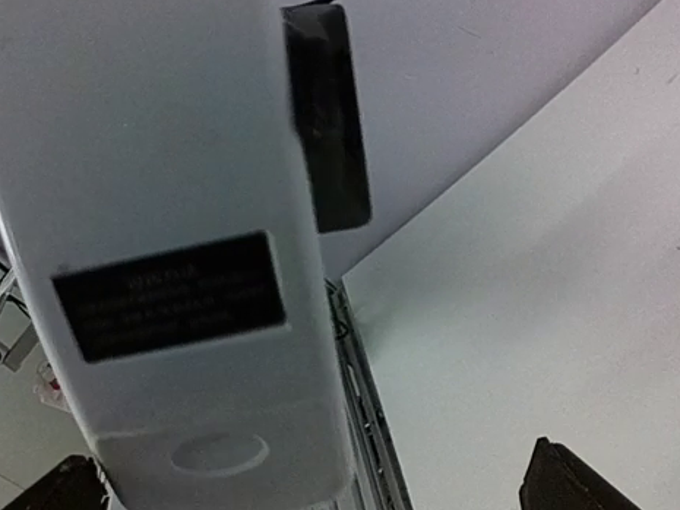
1. Quick one: the black label at (x=168, y=294) nearer the lens than the surface at (x=560, y=41)? (Y/N)
Y
2. Quick one: the surface at (x=550, y=95) nearer the lens than the surface at (x=198, y=110)? (Y/N)
N
3. Quick one: the surface at (x=483, y=158) nearer the lens than the surface at (x=669, y=377)? (Y/N)
N
4. Depth reading at the surface at (x=114, y=380) (centimetres)? Just the number.
7.4
